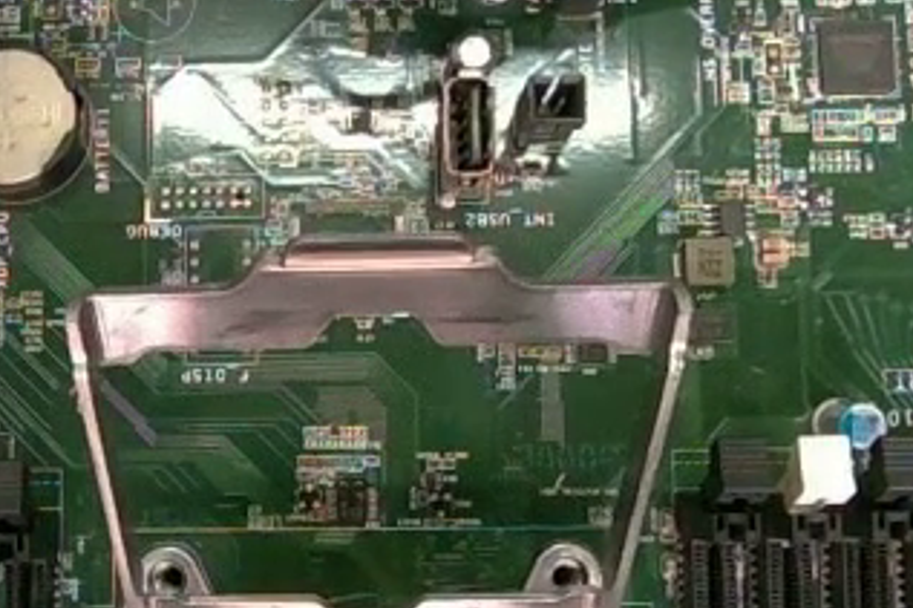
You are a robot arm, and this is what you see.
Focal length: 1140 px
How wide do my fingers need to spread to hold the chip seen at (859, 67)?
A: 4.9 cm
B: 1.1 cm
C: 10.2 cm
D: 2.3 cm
B
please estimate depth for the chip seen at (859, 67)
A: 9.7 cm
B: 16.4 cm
B
